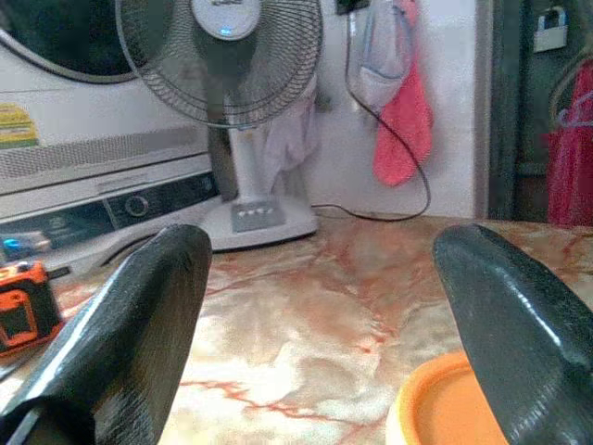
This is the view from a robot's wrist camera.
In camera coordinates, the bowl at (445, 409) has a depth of 22.5 centimeters.
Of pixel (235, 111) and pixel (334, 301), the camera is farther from pixel (235, 111).
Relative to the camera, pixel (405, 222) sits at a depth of 71.2 centimeters.
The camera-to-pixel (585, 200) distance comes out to 61.2 centimeters.
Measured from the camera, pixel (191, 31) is 60.0 centimeters away.
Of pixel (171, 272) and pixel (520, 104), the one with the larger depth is pixel (520, 104).
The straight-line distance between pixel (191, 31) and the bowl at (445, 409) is 62.8 centimeters.
